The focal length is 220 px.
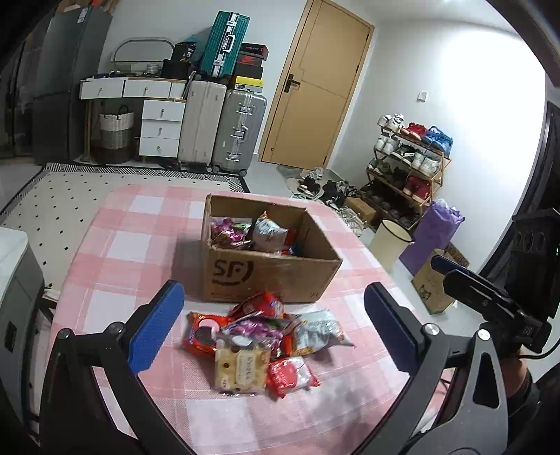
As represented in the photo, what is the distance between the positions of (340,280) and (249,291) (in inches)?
9.57

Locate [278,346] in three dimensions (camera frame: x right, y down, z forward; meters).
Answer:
(-0.001, 0.161, 0.263)

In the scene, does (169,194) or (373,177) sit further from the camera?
(373,177)

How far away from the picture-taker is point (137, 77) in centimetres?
113.7

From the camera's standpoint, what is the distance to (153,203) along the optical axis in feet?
1.600

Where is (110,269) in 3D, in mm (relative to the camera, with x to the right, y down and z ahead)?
(-297, 77, 292)

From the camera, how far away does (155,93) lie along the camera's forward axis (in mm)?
1286

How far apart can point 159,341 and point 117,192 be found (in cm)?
57.2

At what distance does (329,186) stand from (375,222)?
0.660 meters

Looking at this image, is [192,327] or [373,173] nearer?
[192,327]

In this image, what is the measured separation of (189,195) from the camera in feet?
1.887

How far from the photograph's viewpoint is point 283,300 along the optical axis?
368 mm

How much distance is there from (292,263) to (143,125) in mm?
1829

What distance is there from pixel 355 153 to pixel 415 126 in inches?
39.78

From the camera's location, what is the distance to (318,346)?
284 millimetres

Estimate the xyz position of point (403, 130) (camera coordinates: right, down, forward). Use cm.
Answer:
(105.9, -81.6, 150.4)

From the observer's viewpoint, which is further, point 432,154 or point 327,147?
point 327,147

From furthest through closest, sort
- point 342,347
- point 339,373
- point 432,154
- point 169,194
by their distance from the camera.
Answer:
point 432,154 → point 169,194 → point 342,347 → point 339,373

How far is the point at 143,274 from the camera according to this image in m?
0.319

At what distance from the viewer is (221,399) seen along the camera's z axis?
20.5cm

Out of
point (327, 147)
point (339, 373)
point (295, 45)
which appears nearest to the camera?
point (339, 373)

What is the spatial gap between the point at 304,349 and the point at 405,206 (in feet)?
5.998

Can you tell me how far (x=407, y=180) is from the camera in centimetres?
156.0
